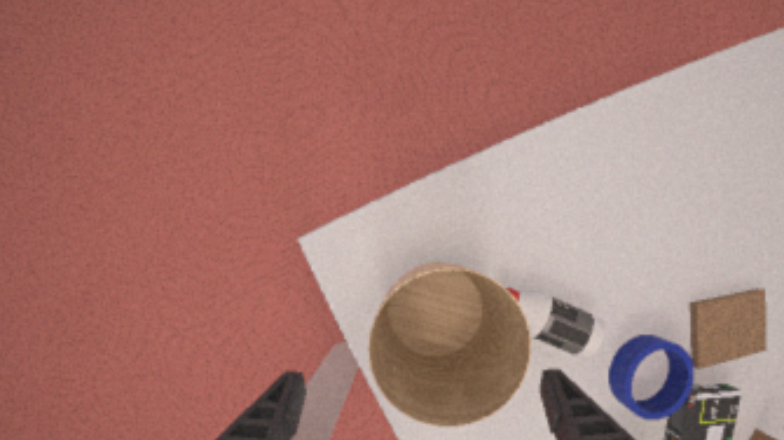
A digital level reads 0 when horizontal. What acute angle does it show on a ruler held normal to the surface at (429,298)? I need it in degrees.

90

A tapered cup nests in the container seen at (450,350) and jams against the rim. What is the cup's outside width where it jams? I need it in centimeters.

11.3

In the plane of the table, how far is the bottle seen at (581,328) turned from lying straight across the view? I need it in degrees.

24

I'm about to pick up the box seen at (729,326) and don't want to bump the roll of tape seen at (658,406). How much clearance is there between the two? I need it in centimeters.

2.6

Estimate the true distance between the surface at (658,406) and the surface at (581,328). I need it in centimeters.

15.5

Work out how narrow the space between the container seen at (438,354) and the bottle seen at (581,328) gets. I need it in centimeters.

1.1

